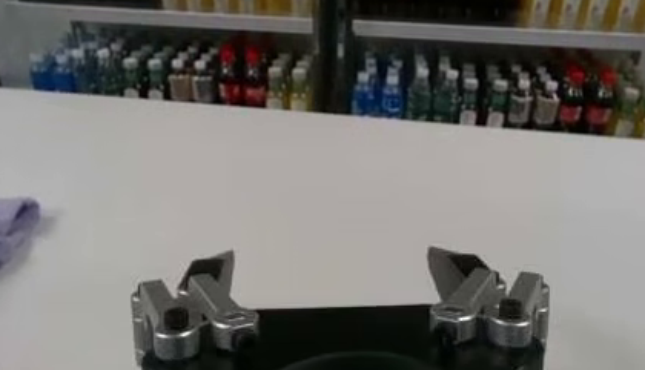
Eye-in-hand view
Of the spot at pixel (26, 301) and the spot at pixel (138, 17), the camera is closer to the spot at pixel (26, 301).
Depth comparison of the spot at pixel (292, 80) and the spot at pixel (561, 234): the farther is the spot at pixel (292, 80).
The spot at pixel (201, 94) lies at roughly 5.0ft from the camera.
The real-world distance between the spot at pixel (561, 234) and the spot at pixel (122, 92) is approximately 4.7ft.
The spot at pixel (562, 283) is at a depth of 1.2ft.
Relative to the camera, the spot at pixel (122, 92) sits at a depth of 5.1ft.
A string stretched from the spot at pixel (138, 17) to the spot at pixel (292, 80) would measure 1.5ft.
